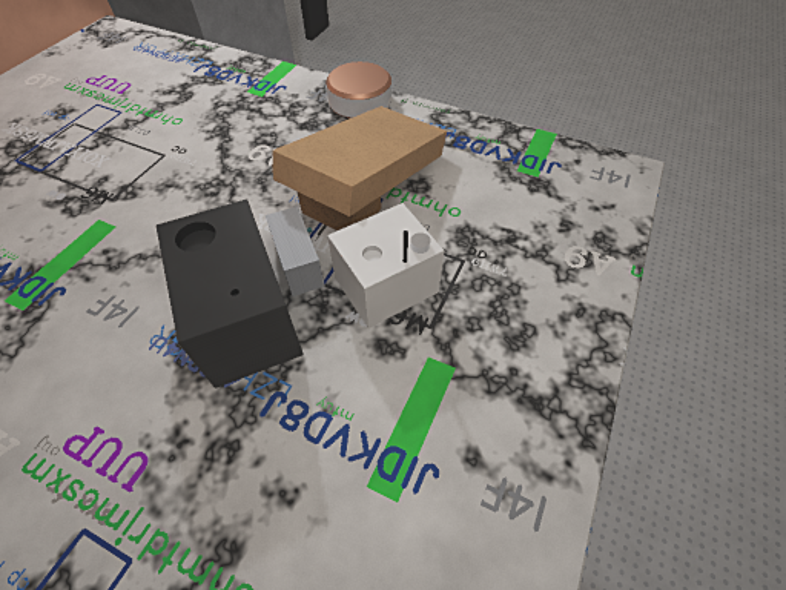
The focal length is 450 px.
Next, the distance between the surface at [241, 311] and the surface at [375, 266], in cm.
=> 11.1
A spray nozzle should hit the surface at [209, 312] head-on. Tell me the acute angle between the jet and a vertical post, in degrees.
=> 0
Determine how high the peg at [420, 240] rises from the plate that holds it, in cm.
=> 0.7
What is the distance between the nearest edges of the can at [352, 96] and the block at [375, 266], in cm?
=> 22.0
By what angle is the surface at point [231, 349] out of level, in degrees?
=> 90
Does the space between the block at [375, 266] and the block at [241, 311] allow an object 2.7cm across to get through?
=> Yes
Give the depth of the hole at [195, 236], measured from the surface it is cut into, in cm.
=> 1.0
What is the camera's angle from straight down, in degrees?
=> 35
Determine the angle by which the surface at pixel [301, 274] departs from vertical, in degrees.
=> 1
